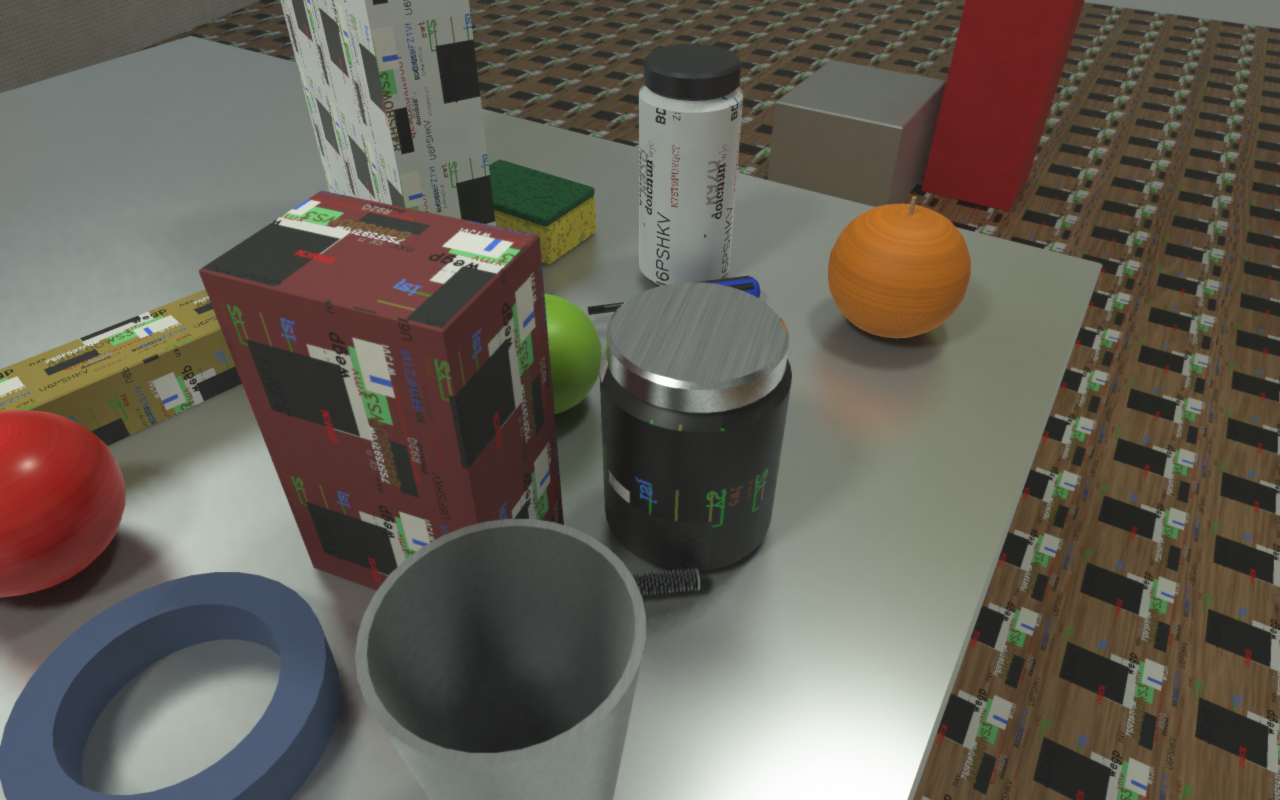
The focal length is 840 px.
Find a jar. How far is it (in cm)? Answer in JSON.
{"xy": [688, 162], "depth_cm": 49.2}
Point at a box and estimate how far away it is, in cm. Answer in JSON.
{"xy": [393, 375], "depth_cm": 27.3}
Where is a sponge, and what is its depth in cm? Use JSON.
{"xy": [542, 207], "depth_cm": 57.0}
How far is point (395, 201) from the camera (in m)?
0.46
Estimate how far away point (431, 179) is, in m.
0.44
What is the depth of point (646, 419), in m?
0.32
